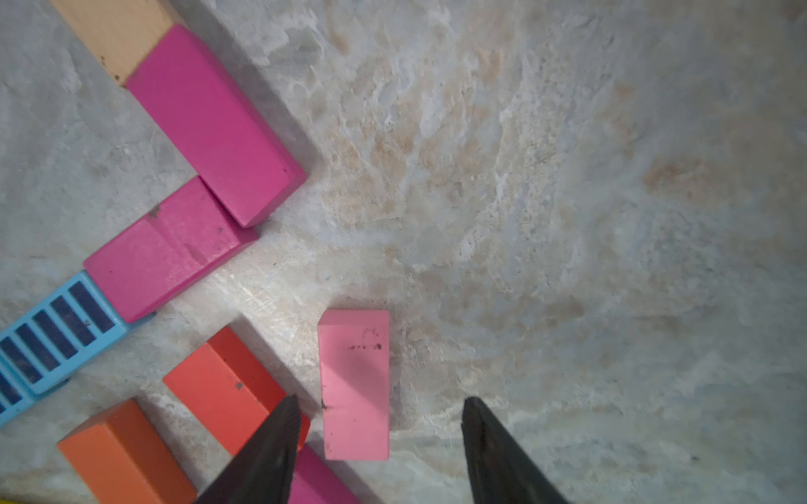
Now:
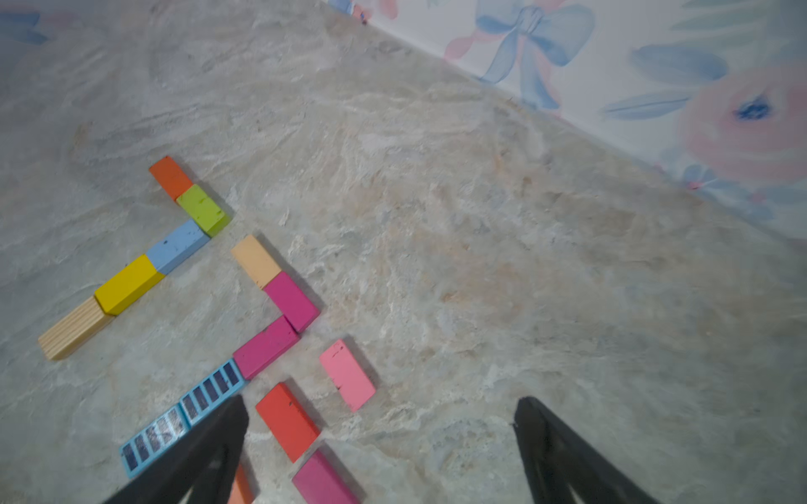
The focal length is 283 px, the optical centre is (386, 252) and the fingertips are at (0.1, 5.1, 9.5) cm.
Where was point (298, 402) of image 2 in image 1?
[262, 367]
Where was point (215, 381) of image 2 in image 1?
[61, 319]
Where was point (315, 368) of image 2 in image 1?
[295, 306]
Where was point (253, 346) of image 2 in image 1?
[130, 251]
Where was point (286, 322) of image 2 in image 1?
[209, 198]
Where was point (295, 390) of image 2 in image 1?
[255, 344]
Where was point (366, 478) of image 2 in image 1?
[393, 493]
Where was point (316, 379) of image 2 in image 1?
[300, 328]
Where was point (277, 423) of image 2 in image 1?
[214, 402]
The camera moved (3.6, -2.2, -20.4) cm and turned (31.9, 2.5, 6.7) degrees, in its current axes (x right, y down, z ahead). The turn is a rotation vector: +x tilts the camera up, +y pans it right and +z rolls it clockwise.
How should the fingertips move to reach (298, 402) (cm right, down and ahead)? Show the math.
In image 1: (262, 367)
Lens distortion: small
Corrected for the turn = (262, 367) rotated by (-31.9, -2.5, -6.7) degrees = (201, 681)
Shift in y = 681 - 402 = 279 px
Pixels from centre = 681 - 252 = 429 px
Depth = (focal length * move down - pixels from centre * move ahead) / shift = (283 * (-2.2) - 429 * (-20.4)) / 279 = (-622.6 - (-8751.6)) / 279 = 8129 / 279 = 29.1 cm
Right of the camera ≈ -9.0 cm
Down from the camera ≈ 14.5 cm
From the fingertips = (right, down, depth) - fingertips = (-9.0, 14.5, 29.1) - (0.1, 5.1, 9.5) = (-9.1, 9.4, 19.6) cm
Is that point where the fingertips would close? no
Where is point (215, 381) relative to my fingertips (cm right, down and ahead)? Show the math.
In image 1: (61, 319)
Lens distortion: small
Corrected for the turn = (61, 319) rotated by (-31.9, -2.5, -6.7) degrees = (-109, 624)
Shift in x = -109 - 215 = -324 px
Pixels from centre = -109 - 386 = -495 px
Depth = (focal length * move right - pixels from centre * move ahead) / shift = (283 * 3.6 - (-495) * (-20.4)) / (-324) = (1018.8 - 10098) / (-324) = -9079.2 / (-324) = 28.0 cm
Right of the camera ≈ -16.8 cm
Down from the camera ≈ 12.0 cm
From the fingertips = (right, down, depth) - fingertips = (-16.8, 12.0, 28.0) - (0.1, 5.1, 9.5) = (-16.9, 6.9, 18.5) cm
Is that point where the fingertips would close? no
